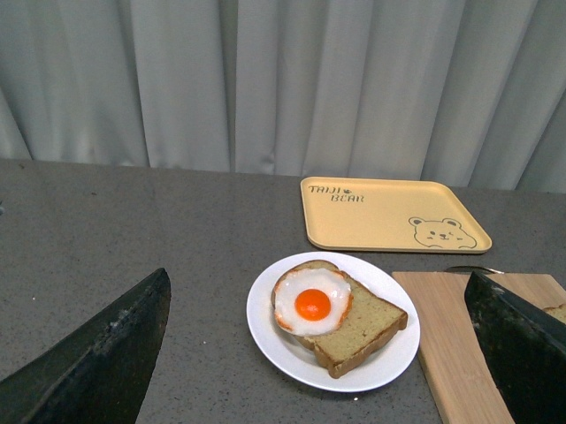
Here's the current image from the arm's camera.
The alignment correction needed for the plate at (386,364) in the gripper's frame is 9.7 cm to the right and 24.6 cm down.
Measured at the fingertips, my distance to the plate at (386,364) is 30.9 cm.
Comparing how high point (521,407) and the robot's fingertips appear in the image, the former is lower.
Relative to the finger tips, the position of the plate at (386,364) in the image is lower.
